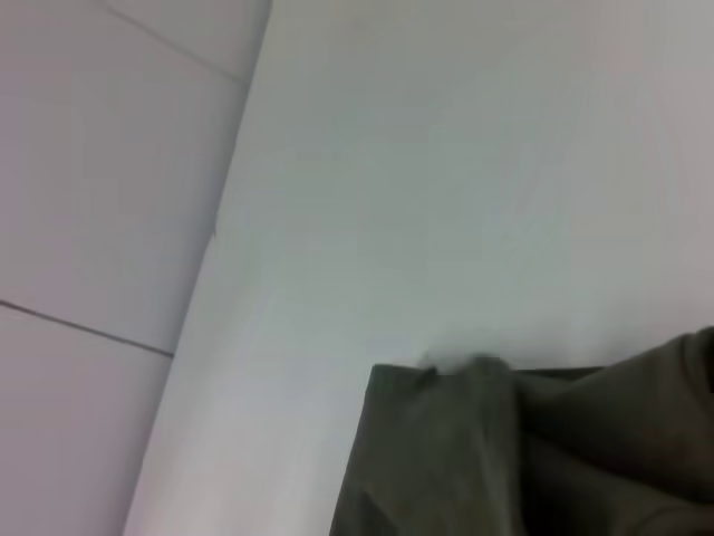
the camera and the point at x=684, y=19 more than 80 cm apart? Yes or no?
No.
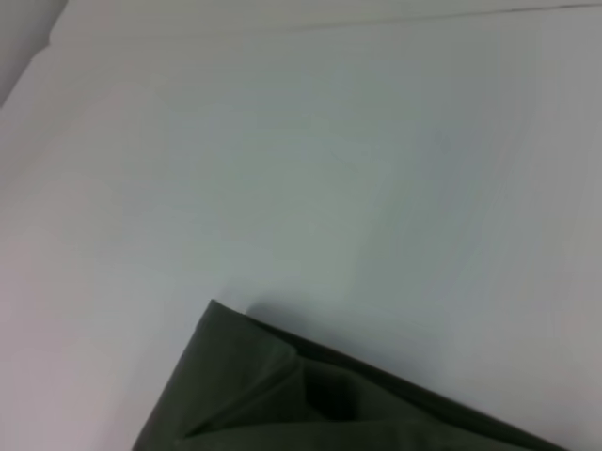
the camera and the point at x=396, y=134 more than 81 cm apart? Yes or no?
No.
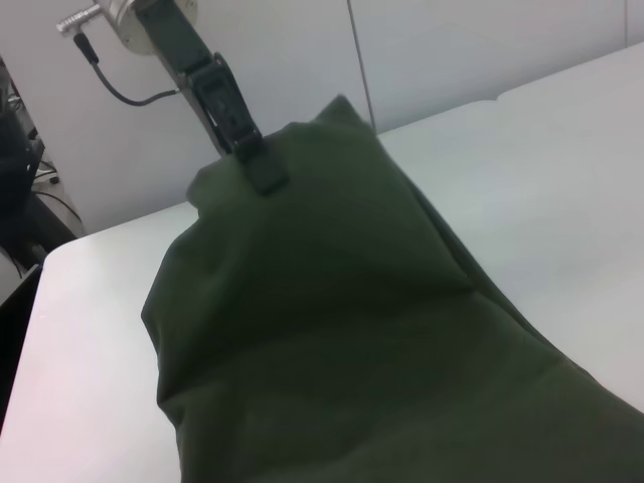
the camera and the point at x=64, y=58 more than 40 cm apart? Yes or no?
Yes.
